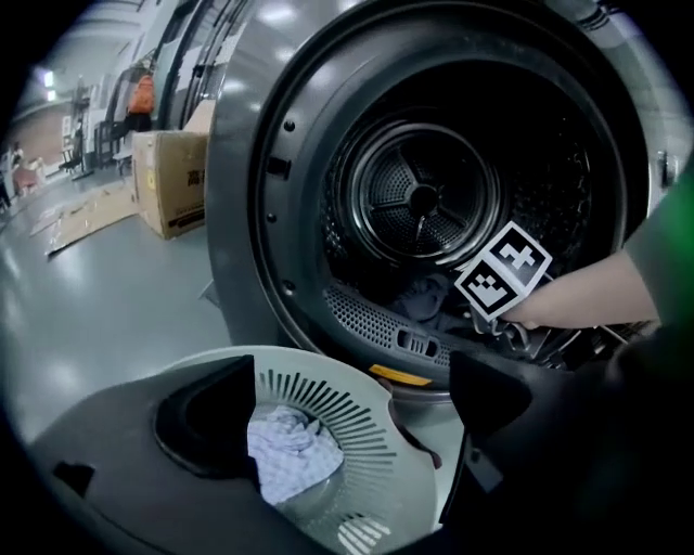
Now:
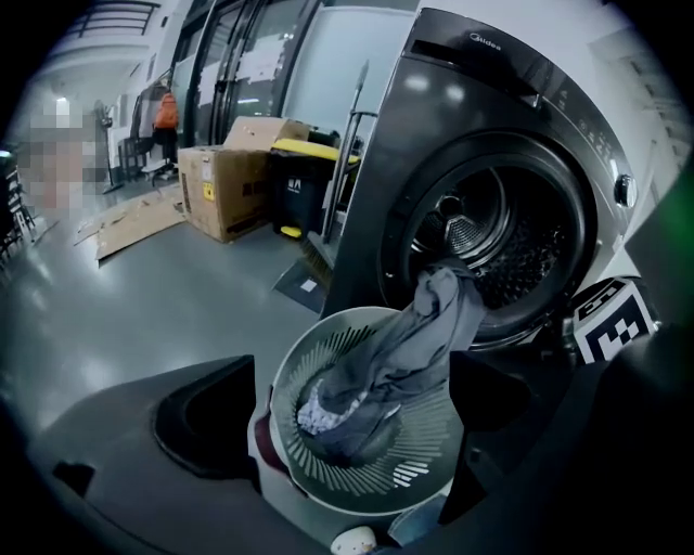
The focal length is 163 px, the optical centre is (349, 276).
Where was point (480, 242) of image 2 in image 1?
[463, 243]
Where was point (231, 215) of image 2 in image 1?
[174, 207]
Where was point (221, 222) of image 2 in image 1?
[162, 215]
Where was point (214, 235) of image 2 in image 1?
[157, 230]
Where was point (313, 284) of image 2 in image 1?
hidden
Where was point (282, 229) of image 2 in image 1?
hidden
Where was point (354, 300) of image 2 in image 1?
[250, 327]
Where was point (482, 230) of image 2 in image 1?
[464, 227]
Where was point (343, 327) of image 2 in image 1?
hidden
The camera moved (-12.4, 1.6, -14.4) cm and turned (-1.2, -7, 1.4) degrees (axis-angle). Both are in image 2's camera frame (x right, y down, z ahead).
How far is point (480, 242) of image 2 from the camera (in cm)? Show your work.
In image 1: (463, 243)
Lens distortion: too large to triangulate
Depth by eye ≈ 60.7 cm
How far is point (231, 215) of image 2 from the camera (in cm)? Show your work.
In image 1: (174, 207)
Lens distortion: too large to triangulate
Depth by eye ≈ 73.5 cm
